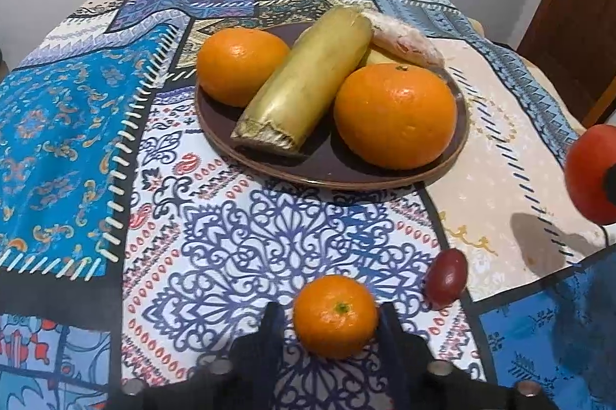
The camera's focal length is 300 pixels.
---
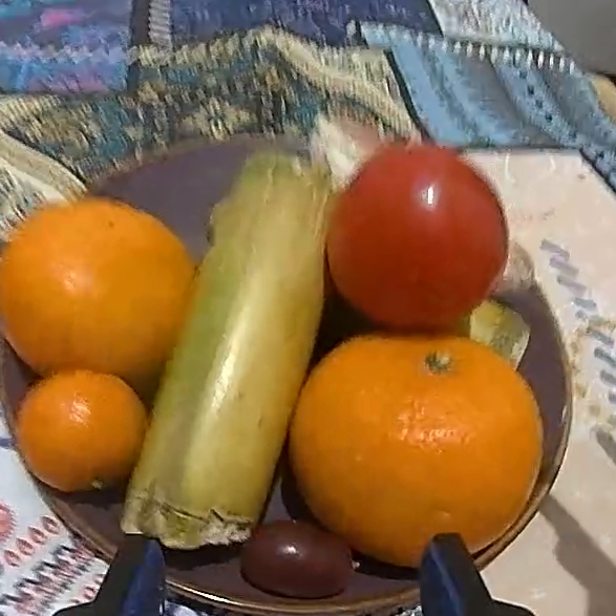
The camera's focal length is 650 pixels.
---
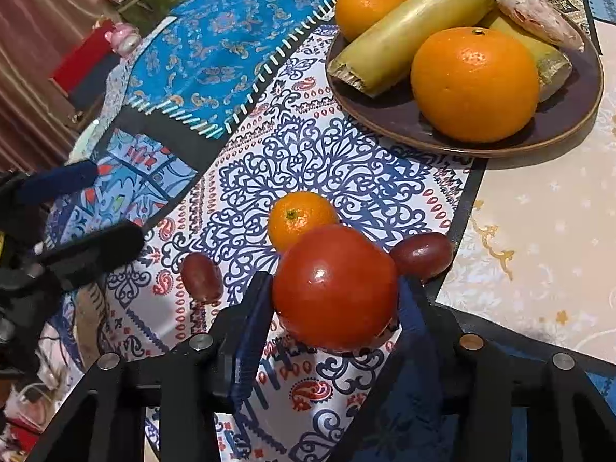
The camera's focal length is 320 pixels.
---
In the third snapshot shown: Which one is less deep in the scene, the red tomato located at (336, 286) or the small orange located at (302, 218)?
red tomato
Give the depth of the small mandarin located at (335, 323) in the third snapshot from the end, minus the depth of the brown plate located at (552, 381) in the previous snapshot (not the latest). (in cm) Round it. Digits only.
-11
